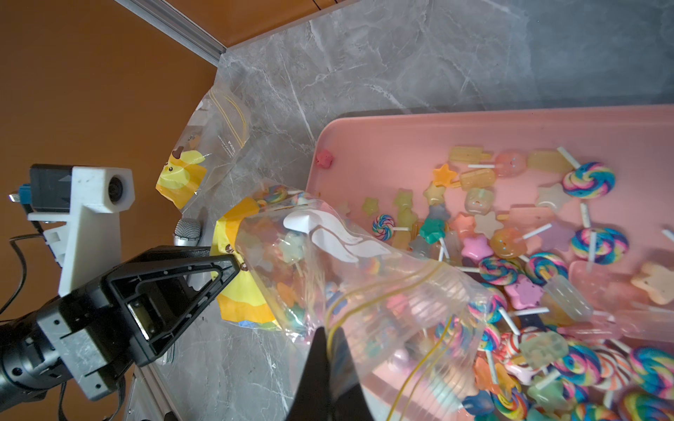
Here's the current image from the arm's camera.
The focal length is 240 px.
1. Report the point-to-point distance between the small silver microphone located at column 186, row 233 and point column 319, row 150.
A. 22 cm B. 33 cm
B. 33 cm
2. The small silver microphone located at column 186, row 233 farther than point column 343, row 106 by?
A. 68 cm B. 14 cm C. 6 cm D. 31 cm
B. 14 cm
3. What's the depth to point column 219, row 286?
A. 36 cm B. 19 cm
B. 19 cm
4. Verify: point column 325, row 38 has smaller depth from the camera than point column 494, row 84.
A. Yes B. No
B. No
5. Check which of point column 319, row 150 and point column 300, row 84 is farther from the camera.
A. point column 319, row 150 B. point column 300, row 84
B. point column 300, row 84
